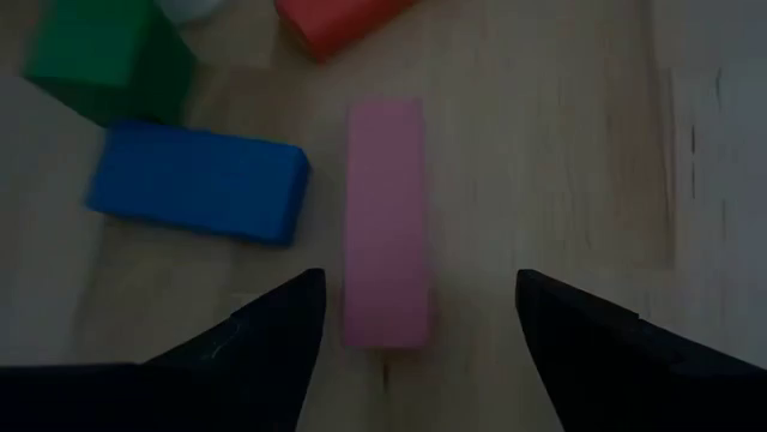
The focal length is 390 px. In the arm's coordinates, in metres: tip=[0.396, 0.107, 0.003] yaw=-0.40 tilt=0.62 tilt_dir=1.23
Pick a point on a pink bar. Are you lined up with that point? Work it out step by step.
Pink bar: at (386, 222)
Where the gripper would land if lowered straight down: (424, 284)
Offset right in the image ≈ -0.011 m
Offset up in the image ≈ 0.017 m
Image right, in the arm's axes = (cos(yaw), sin(yaw)) = (cos(-0.40), sin(-0.40)) = (0.921, -0.389)
Image up, in the arm's axes = (-sin(yaw), cos(yaw)) = (0.389, 0.921)
Move = offset right × image right + offset up × image up = -0.011 × (0.921, -0.389) + 0.017 × (0.389, 0.921) = (-0.004, 0.020) m
Target = tip + move = (0.396, 0.107) + (-0.004, 0.020) = (0.392, 0.127) m
Distance to move = √((-0.004)² + 0.020²) = 0.02040 m
Lined up (within 0.02 m)? 0.02040 ≥ 0.02, so no
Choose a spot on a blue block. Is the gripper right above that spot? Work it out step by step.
Blue block: at (198, 180)
Where the gripper would land if lowered straight down: (424, 284)
Offset right in the image ≈ -0.066 m
Offset up in the image ≈ 0.030 m
Image right, in the arm's axes = (cos(yaw), sin(yaw)) = (cos(-0.40), sin(-0.40)) = (0.921, -0.389)
Image up, in the arm's axes = (-sin(yaw), cos(yaw)) = (0.389, 0.921)
Move = offset right × image right + offset up × image up = -0.066 × (0.921, -0.389) + 0.030 × (0.389, 0.921) = (-0.049, 0.053) m
Target = tip + move = (0.396, 0.107) + (-0.049, 0.053) = (0.347, 0.160) m
Distance to move = √((-0.049)² + 0.053²) = 0.072 m
Lined up (within 0.02 m)? 0.072 ≥ 0.02, so no
